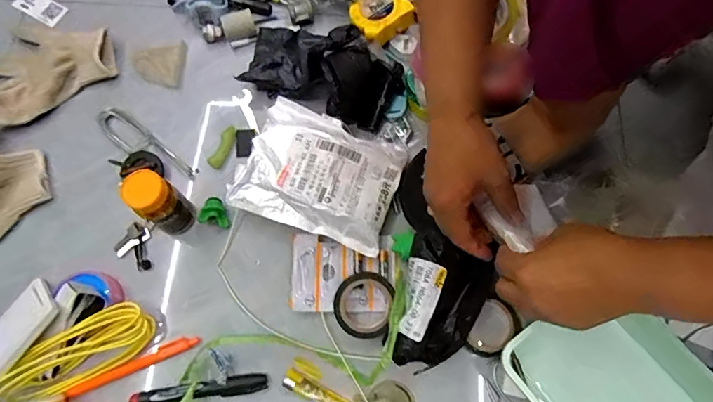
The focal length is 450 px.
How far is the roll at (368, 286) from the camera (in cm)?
45.7
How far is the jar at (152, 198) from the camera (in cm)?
46.9
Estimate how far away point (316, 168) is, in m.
0.482
